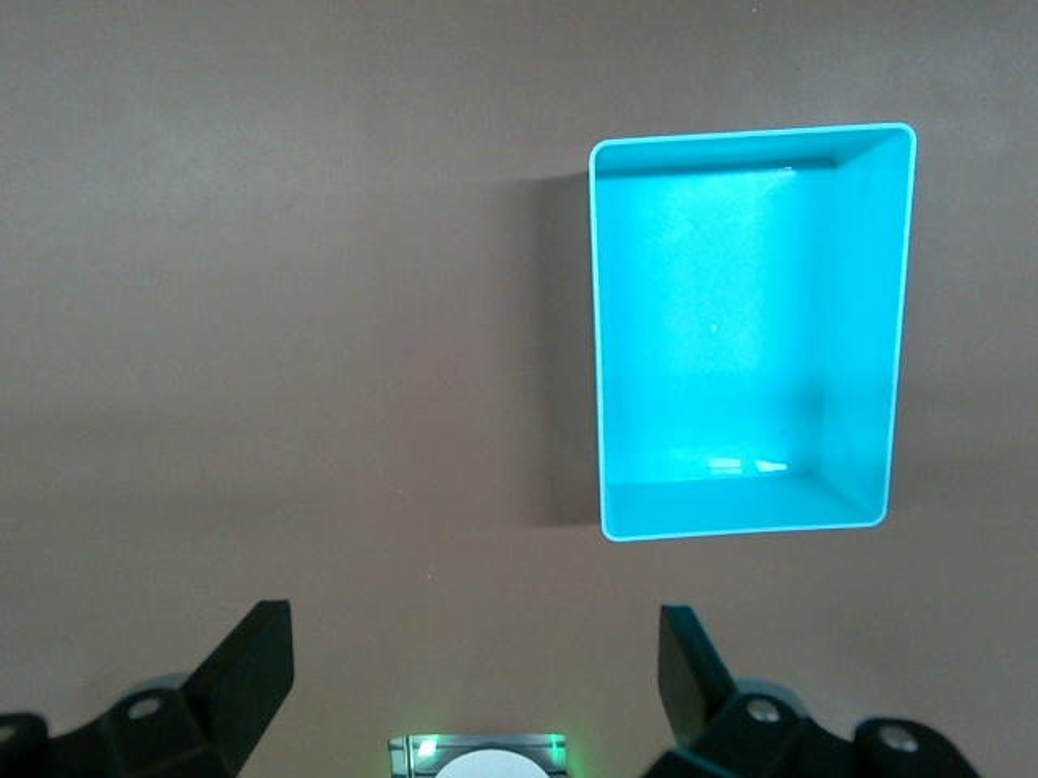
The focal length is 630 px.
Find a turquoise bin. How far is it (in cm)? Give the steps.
Position in the image: (738, 506)
Edges: (596, 337), (900, 327)
Size in the image = sqrt((900 - 596)**2 + (337 - 327)**2) = 304 px
Real size ~ 25.1 cm
Distance from the camera = focal length * real size / size in the image = 630 * 25.1 / 304 = 52.0 cm
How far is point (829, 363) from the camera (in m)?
0.593
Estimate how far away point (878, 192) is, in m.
0.500
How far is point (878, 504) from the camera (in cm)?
52.7
